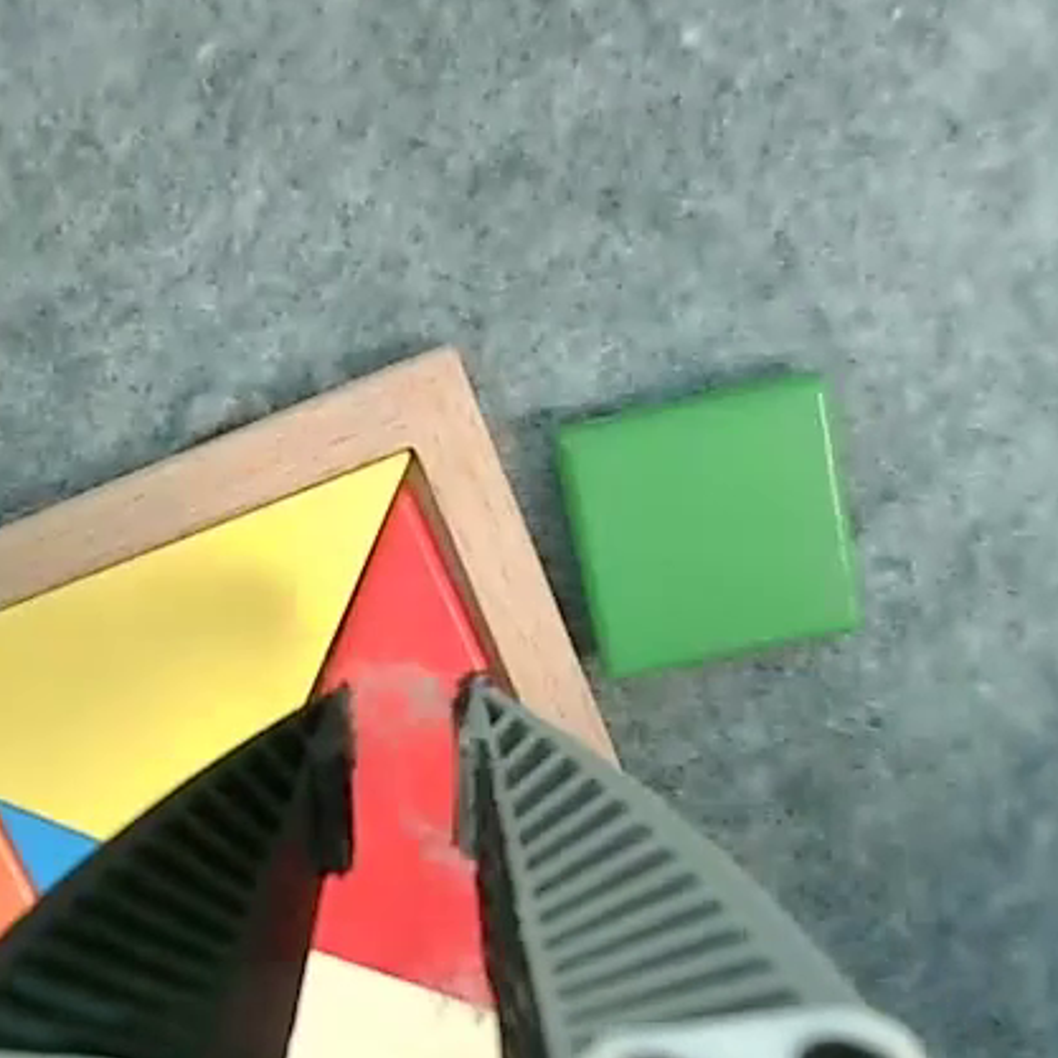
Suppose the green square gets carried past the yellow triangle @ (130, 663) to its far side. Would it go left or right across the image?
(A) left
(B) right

A

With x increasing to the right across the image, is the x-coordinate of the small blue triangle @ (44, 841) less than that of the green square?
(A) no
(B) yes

B

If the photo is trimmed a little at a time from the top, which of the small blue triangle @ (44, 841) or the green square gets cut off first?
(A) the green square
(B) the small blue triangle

A

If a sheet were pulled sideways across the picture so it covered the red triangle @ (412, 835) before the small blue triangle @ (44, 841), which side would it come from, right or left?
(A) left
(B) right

B

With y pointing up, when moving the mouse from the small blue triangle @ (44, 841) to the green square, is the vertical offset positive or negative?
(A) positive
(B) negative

A

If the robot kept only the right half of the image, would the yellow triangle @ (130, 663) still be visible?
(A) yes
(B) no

B

